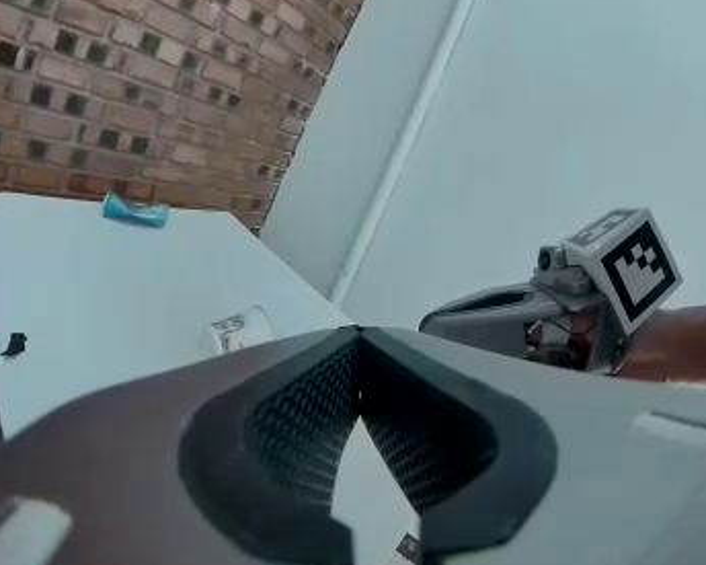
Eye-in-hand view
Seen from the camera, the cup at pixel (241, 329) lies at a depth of 17.5 in.
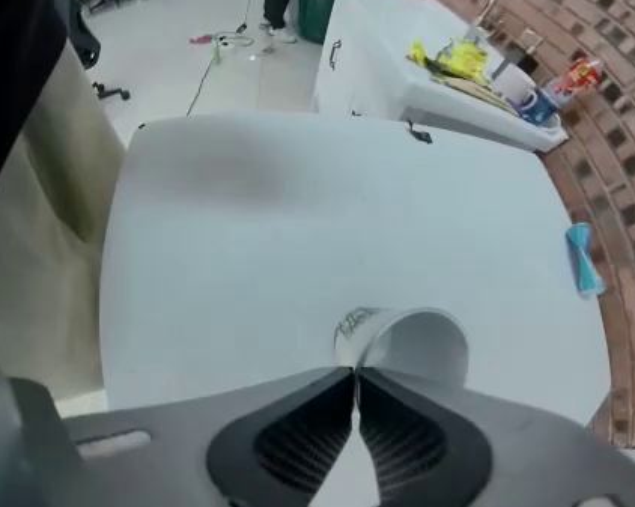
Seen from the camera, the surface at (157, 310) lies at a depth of 7.7 in.
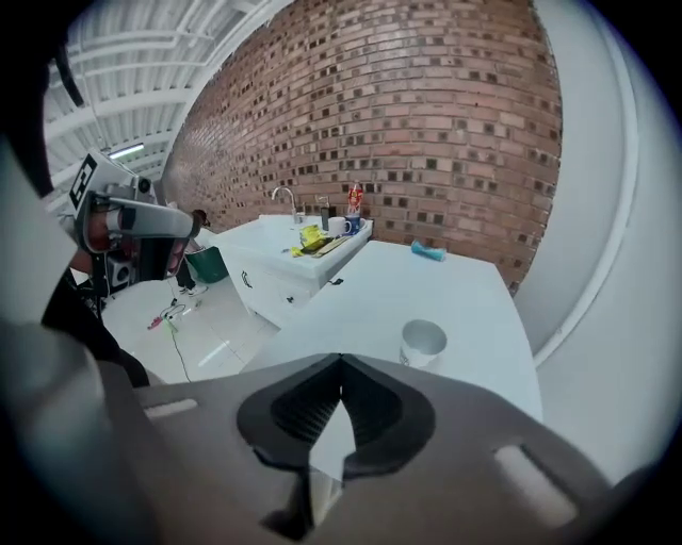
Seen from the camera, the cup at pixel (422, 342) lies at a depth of 10.8 in.
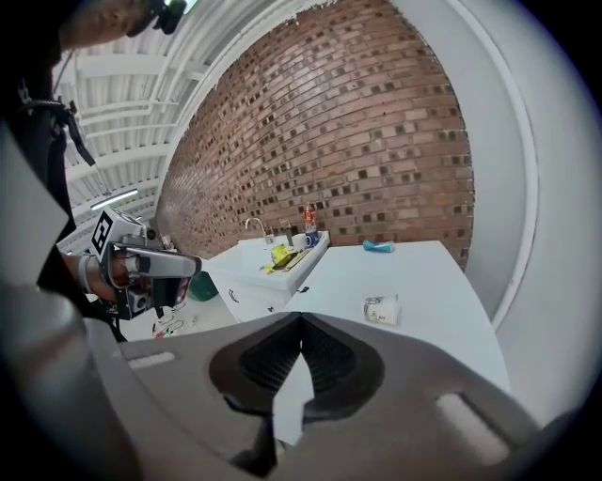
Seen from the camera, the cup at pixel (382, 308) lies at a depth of 11.6 in.
